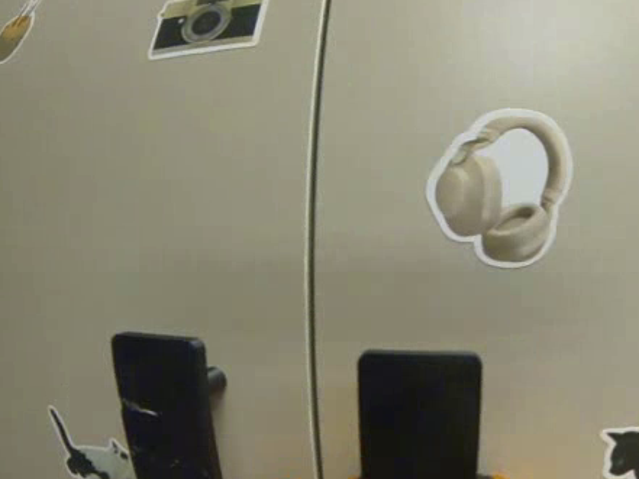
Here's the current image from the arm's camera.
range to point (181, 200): 0.157m
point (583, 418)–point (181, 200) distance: 0.157m
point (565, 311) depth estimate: 0.122m
